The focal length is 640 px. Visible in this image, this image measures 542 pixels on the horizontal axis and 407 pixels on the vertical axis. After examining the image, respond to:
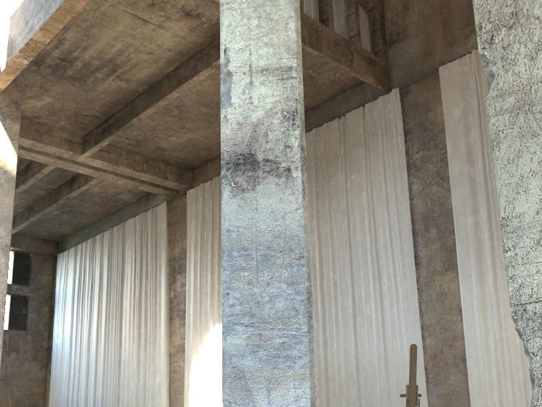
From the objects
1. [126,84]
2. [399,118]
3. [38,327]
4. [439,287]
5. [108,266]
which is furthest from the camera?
[38,327]

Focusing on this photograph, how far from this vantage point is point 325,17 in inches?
533

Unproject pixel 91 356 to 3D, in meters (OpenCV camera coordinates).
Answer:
(-6.16, 5.24, 21.41)

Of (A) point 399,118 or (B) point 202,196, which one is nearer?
(A) point 399,118

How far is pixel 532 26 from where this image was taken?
2500 mm

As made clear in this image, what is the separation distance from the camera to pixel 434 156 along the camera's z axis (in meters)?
13.1

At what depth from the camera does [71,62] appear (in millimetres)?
13928

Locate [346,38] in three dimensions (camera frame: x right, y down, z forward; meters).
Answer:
(1.55, -3.39, 13.69)

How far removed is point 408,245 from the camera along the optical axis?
1287 centimetres

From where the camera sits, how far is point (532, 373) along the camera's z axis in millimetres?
2169

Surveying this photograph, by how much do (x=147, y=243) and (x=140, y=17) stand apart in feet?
30.2

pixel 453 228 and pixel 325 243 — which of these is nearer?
pixel 453 228

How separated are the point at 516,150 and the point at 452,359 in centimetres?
1009

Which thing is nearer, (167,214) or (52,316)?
(167,214)

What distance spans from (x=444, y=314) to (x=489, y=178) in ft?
8.69

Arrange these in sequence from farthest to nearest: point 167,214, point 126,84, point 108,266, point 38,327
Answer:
point 38,327, point 108,266, point 167,214, point 126,84

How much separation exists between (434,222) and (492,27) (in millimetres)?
10413

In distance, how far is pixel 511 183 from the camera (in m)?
2.40

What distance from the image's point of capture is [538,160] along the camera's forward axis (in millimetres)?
2350

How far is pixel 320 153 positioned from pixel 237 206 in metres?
13.0

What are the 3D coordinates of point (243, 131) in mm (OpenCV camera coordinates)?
(-106, -273, 2495)

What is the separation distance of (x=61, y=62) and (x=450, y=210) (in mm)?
8682

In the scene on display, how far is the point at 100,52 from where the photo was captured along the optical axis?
44.8ft
